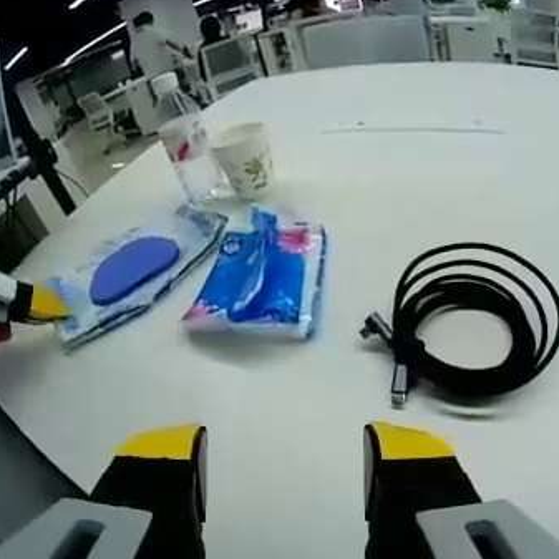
Prompt: width of the paper cup? Give it in millimeters. Answer in JSON.
Response: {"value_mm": 58}

Prompt: Work out how far the paper cup at (243, 146) is from the small blue tissue pack at (261, 289). Give it in millimeters. Answer in JSON.
Response: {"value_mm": 187}

Prompt: For this image, determine the depth of the small blue tissue pack at (261, 289). Give it in millimeters. Answer in JSON.
Response: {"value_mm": 267}

Prompt: Estimate how far from the lens the paper cup is. Give it in millimeters. Answer in JSON.
Response: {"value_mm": 372}

